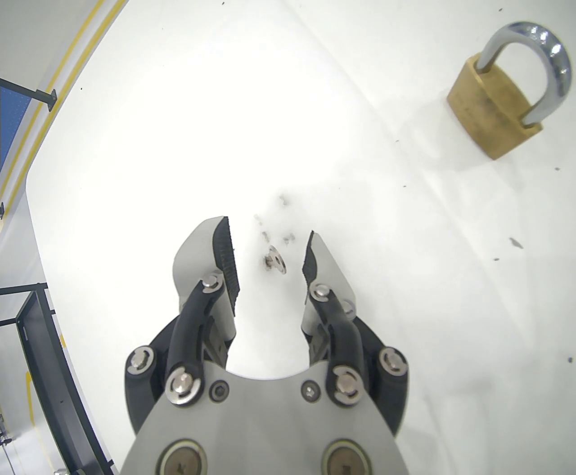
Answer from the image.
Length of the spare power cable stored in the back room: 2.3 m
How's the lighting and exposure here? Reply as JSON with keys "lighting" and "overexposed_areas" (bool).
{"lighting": "bright", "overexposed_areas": true}
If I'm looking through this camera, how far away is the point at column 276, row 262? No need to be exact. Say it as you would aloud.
fifteen centimetres
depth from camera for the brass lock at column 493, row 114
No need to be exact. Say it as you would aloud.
nine centimetres
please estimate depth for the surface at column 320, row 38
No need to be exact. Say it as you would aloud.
fifteen centimetres
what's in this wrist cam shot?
An open two-finger gripper is over a scuffed white surface, with a brass padlock with a shiny shackle at the upper right.
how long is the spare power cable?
The spare power cable is 2.3 m long.
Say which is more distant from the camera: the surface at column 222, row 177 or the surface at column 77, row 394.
the surface at column 77, row 394
